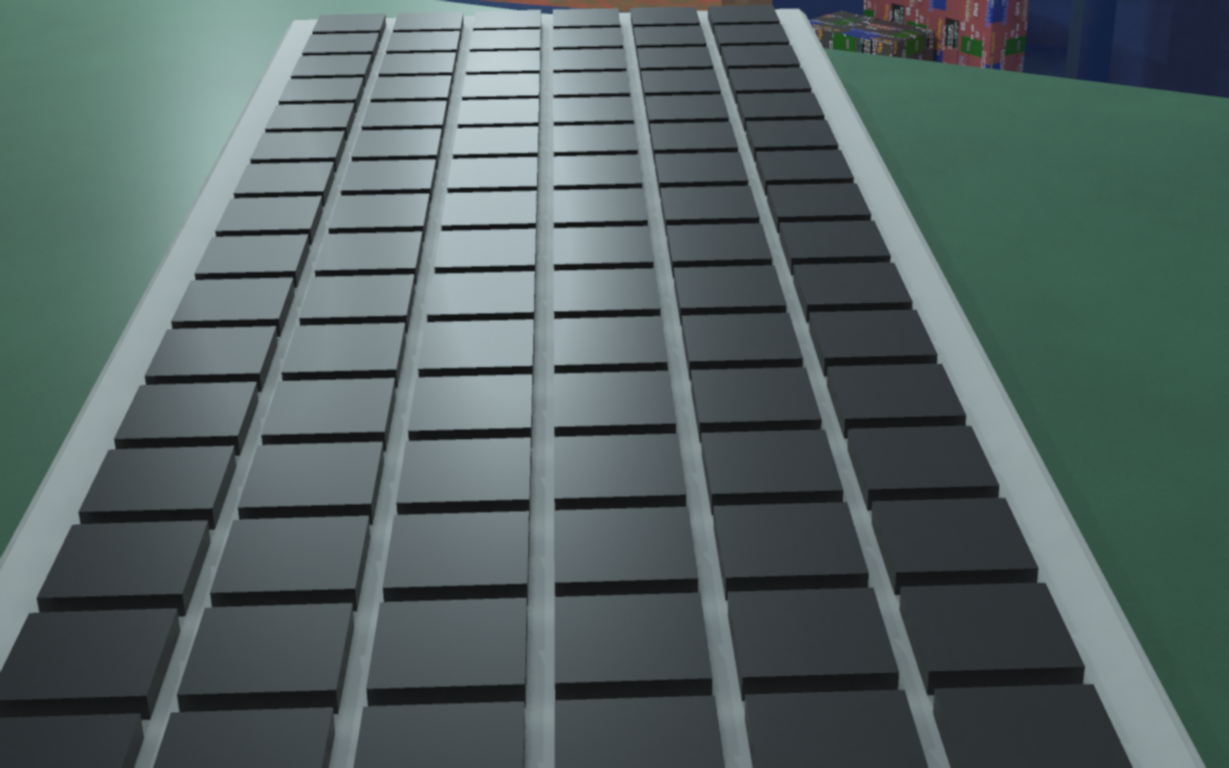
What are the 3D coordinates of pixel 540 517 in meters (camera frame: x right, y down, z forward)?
(-0.009, 0.016, 0.214)

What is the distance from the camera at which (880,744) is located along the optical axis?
0.17 m

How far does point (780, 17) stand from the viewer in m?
0.43

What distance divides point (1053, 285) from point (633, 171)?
0.08m

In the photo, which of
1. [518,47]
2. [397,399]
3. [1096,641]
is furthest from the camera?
[518,47]

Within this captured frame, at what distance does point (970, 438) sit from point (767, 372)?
0.03m

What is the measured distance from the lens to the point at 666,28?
41.4 cm

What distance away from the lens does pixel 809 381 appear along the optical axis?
24.0 centimetres

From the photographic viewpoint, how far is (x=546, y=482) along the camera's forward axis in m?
0.22

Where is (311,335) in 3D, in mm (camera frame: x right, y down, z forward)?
(-44, -7, 257)

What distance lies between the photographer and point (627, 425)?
23.0 cm

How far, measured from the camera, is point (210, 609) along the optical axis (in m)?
0.19

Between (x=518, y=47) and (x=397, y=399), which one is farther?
(x=518, y=47)

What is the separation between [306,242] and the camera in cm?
29.2

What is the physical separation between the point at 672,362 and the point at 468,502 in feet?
0.17

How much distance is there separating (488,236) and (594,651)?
123 millimetres

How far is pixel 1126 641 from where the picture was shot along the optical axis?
0.618 ft

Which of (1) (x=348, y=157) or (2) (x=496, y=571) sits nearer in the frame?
(2) (x=496, y=571)

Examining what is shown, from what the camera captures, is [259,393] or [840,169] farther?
[840,169]

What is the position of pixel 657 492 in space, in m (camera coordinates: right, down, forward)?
(0.005, 0.013, 0.213)

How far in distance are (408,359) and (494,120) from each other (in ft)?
0.35

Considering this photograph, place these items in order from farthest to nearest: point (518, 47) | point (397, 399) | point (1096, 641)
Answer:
point (518, 47) → point (397, 399) → point (1096, 641)

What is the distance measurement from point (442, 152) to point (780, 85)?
75mm
